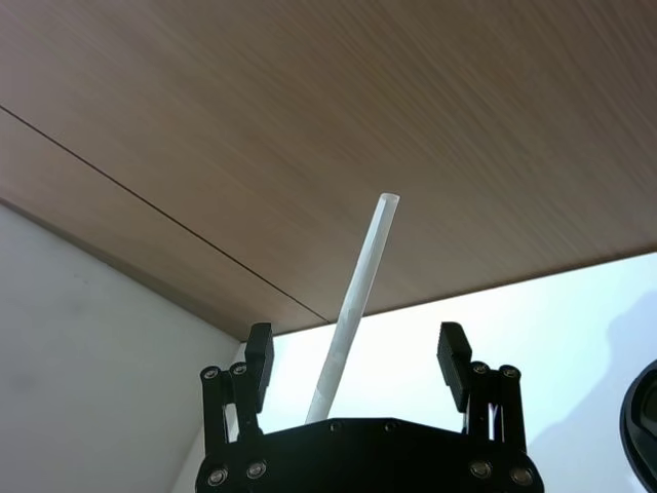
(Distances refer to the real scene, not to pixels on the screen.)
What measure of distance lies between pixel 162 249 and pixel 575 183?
1.980 feet

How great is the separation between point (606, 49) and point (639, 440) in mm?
218

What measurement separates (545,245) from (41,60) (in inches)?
21.04

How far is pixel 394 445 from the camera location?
116 mm

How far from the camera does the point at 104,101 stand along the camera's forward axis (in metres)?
0.423

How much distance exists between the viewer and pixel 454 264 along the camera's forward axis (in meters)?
0.459

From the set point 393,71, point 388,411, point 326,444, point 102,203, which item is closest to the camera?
point 326,444

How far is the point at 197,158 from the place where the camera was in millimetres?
452

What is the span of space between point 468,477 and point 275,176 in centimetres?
36.8

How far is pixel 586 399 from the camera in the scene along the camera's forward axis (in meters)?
0.323

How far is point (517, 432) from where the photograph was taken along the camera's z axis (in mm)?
128

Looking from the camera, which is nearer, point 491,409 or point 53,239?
point 491,409

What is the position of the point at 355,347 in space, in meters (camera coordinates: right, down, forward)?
(0.039, 0.153, 0.612)

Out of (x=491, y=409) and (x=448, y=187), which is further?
(x=448, y=187)

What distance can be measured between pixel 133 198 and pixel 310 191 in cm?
29.3

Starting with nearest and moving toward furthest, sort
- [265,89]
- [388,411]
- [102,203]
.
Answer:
[265,89], [388,411], [102,203]

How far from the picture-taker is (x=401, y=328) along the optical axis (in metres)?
0.552

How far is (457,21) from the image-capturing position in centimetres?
25.5

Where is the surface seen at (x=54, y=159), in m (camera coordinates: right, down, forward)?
(-0.383, -0.121, 0.556)

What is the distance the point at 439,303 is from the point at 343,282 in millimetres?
138

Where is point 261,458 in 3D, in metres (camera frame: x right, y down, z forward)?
(-0.020, 0.061, 0.114)

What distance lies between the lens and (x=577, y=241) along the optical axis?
37.2 centimetres
